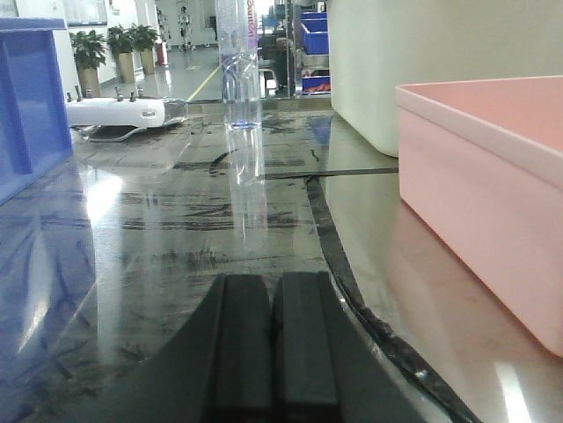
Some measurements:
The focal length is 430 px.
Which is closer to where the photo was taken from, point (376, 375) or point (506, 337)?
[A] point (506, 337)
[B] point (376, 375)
B
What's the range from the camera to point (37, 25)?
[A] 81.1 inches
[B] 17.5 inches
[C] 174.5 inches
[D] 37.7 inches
B
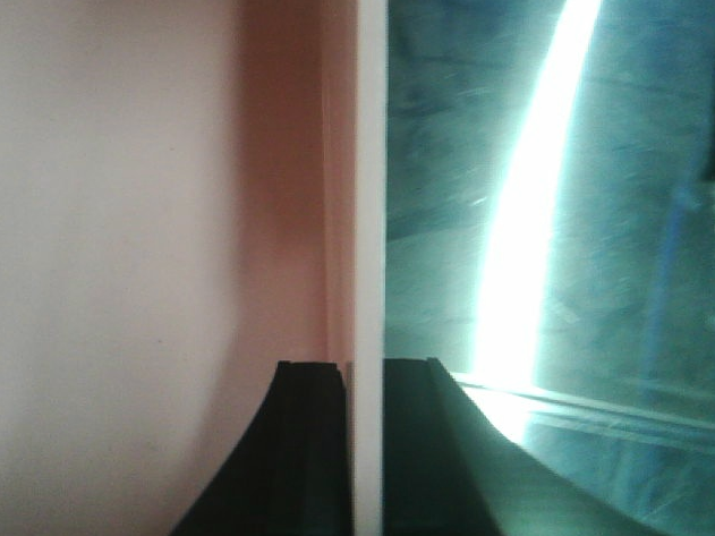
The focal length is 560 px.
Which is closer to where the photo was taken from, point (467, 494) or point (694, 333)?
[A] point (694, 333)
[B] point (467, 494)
B
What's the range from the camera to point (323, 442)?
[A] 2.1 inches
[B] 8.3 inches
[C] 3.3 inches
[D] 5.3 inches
C
